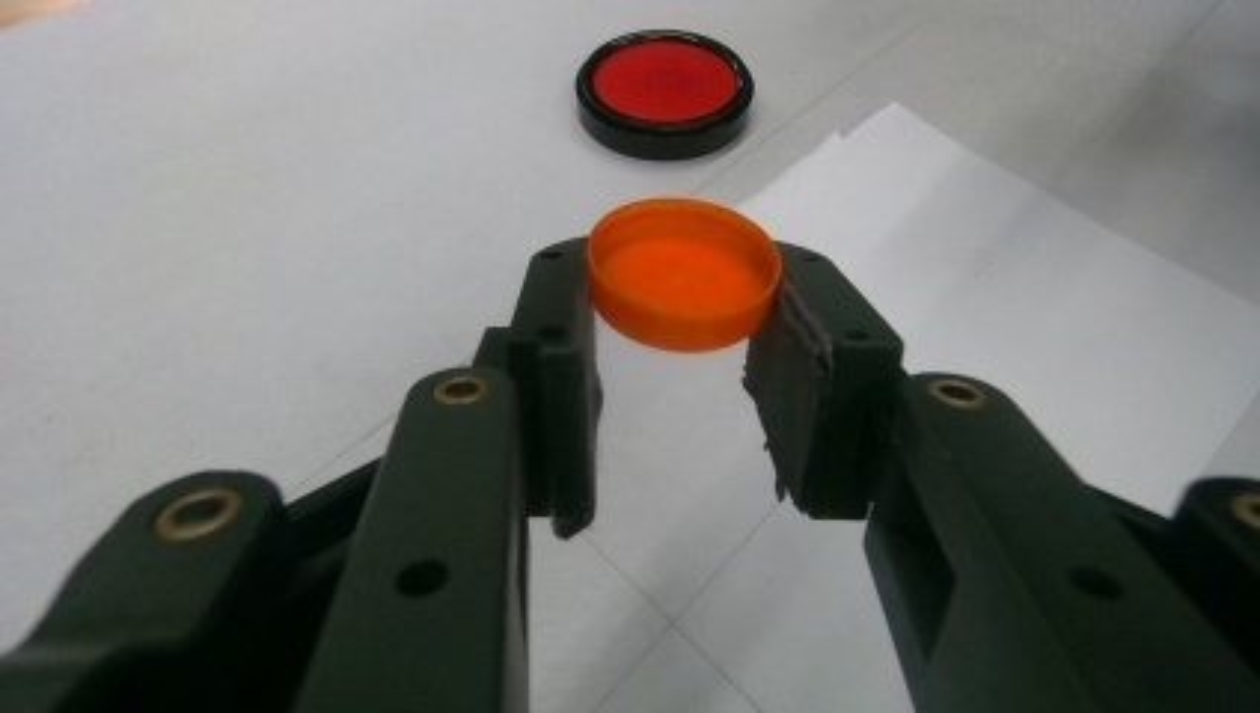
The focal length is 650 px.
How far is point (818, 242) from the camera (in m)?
0.218
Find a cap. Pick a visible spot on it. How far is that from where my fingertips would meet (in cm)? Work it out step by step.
Where the fingertips would meet: pixel (658, 328), depth ≈ 10.8 cm
Cap: pixel (664, 81), depth ≈ 25.0 cm
Ahead = object depth - fingertip depth = 25.0 - 10.8 = 14.2 cm
Right of the fingertips ≈ 0.8 cm
Down from the fingertips ≈ -10.3 cm
Distance = √(ahead² + right² + down²) = √(14.2² + 0.8² + (-10.3)²) = 17.6 cm
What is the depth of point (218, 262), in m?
0.211
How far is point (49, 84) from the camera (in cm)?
26.6
